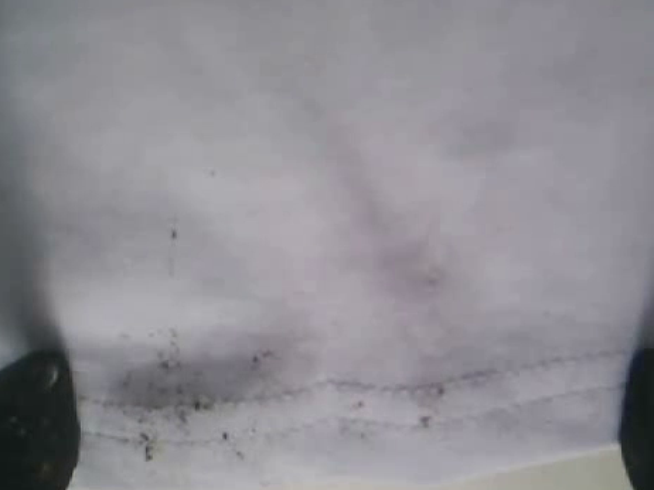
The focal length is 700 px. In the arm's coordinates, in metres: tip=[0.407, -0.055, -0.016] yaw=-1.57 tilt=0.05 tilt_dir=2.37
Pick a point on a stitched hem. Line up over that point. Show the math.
Stitched hem: at (350, 421)
Where the gripper would land: (356, 395)
Error right in the picture ≈ -0.001 m
Error up in the picture ≈ -0.006 m
Picture right, in the arm's axes = (cos(yaw), sin(yaw)) = (cos(-1.57), sin(-1.57)) = (0.001, -1.000)
Picture up, in the arm's axes = (-sin(yaw), cos(yaw)) = (1.000, 0.001)
Move = error right × picture right + error up × picture up = -0.001 × (0.001, -1.000) + (-0.006) × (1.000, 0.001) = (-0.006, 0.001) m
Target = tip + move = (0.407, -0.055) + (-0.006, 0.001) = (0.401, -0.054) m
Distance to move = √((-0.006)² + 0.001²) = 0.006 m
Lined up before the move (within 0.02 m)? 0.006 < 0.02, so yes
